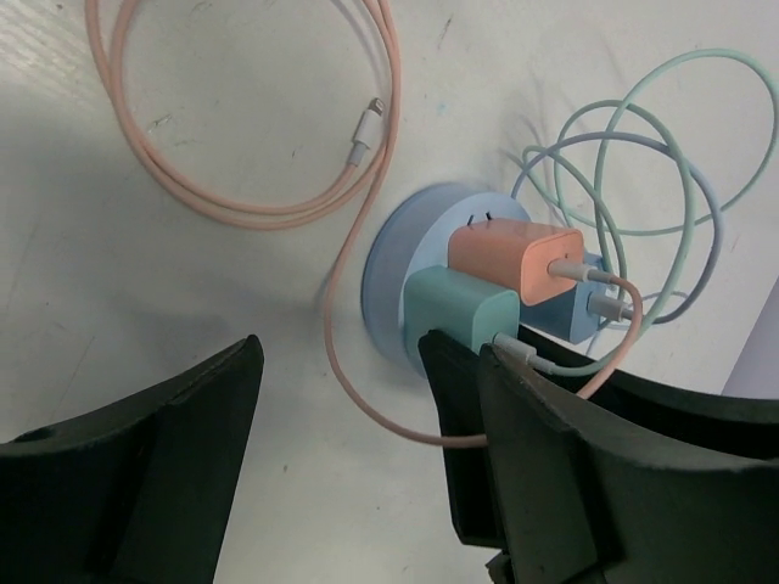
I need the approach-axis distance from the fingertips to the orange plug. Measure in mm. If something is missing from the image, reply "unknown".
49 mm
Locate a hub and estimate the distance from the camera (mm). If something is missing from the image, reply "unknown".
<396, 250>, 215 mm
